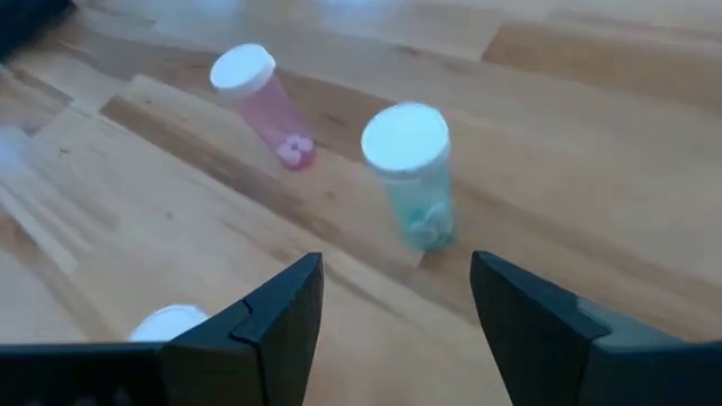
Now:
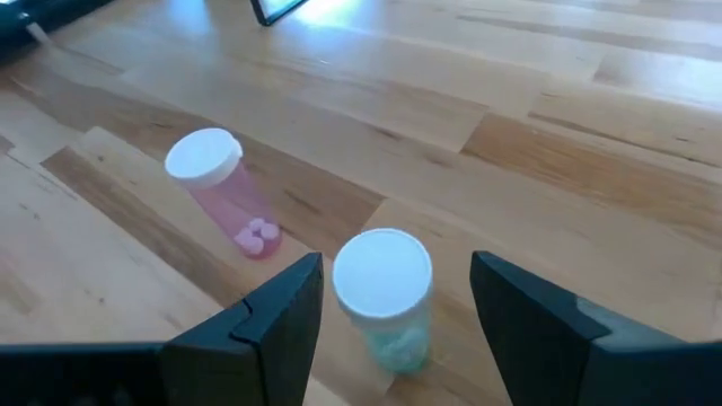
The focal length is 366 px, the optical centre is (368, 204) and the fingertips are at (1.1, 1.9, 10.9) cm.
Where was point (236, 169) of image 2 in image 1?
[271, 79]
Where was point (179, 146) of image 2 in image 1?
[221, 60]
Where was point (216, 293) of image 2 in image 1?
[263, 201]
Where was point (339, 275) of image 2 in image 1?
[367, 142]
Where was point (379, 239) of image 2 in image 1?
[402, 111]
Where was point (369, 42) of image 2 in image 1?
out of view
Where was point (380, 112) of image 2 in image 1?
[402, 30]
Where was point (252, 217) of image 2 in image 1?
[289, 131]
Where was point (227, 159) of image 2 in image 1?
[263, 69]
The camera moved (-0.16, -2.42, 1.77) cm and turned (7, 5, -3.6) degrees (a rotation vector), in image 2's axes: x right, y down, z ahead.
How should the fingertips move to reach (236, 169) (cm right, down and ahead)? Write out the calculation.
Match in image 1: (271, 79)
Lens distortion: small
Without the rotation = (271, 79) rotated by (-7, -5, 3.6) degrees = (247, 118)
Disparity in y = 118 − 169 = -51 px
Pixels from centre = 118 − 204 = -86 px
Depth = (focal length × move down − pixels from centre × move ahead) ÷ disparity = (366 × (-2.42) − (-86) × 1.77) ÷ (-51) = (-885.72 − (-152.22)) ÷ (-51) = -733.5 ÷ (-51) = 14.4 cm
Right of the camera = (x − centre x) × depth ÷ focal length = (236 − 368) × 14.4 ÷ 366 = -5.2 cm
Down from the camera = (y − centre y) × depth ÷ focal length = (169 − 204) × 14.4 ÷ 366 = -1.4 cm
Offset = (right, down, depth) − fingertips = (-5.2, -1.4, 14.4) − (1.1, 1.9, 10.9) = (-6.3, -3.3, 3.5) cm
Between the fingers? no
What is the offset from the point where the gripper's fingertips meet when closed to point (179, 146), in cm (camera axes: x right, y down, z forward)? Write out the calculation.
Match in image 1: (221, 60)
Lens distortion: small
Without the rotation = (221, 60) rotated by (-7, -5, 3.6) degrees = (198, 95)
Disparity in y = 95 − 146 = -51 px
Pixels from centre = 95 − 204 = -109 px
Depth = (focal length × move down − pixels from centre × move ahead) ÷ disparity = (366 × (-2.42) − (-109) × 1.77) ÷ (-51) = (-885.72 − (-192.93)) ÷ (-51) = -692.79 ÷ (-51) = 13.6 cm
Right of the camera = (x − centre x) × depth ÷ focal length = (179 − 368) × 13.6 ÷ 366 = -7.0 cm
Down from the camera = (y − centre y) × depth ÷ focal length = (146 − 204) × 13.6 ÷ 366 = -2.2 cm
Offset = (right, down, depth) − fingertips = (-7.0, -2.2, 13.6) − (1.1, 1.9, 10.9) = (-8.1, -4.1, 2.7) cm
Between the fingers? no
